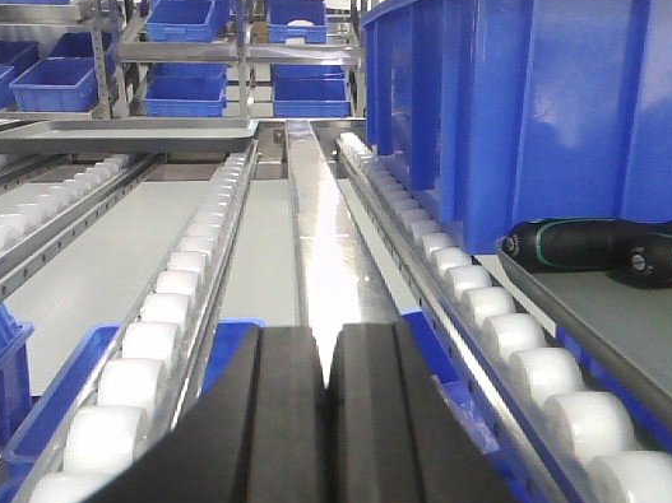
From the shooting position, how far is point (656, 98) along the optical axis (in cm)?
35.9

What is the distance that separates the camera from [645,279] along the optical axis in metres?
0.330

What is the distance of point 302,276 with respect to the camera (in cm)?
30.6

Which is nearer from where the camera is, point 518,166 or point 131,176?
point 518,166

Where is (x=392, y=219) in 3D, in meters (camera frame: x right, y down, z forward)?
(0.050, -0.028, 0.558)

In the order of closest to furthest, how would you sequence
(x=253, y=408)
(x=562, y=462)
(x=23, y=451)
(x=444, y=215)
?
(x=253, y=408) → (x=562, y=462) → (x=444, y=215) → (x=23, y=451)

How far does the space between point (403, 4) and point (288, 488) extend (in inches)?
19.03

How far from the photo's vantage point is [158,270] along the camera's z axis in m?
0.402

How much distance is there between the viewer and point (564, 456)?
24.0 centimetres

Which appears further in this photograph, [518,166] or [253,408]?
[518,166]

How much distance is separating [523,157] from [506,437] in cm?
16.9

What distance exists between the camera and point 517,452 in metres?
0.265

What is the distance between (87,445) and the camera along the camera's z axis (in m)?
0.231

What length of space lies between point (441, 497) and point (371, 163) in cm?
71.9

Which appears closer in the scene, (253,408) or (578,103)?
(253,408)

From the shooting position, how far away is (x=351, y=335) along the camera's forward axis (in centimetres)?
10.6

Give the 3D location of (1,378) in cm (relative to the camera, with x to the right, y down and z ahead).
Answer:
(-56.9, 21.6, 109.0)

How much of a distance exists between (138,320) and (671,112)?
31.8cm

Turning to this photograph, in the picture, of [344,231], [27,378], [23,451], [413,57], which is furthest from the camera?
[27,378]

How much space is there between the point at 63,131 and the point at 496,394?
0.818 metres

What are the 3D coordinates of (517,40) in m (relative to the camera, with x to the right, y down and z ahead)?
(0.102, -0.119, 0.350)

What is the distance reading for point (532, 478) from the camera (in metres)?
0.250
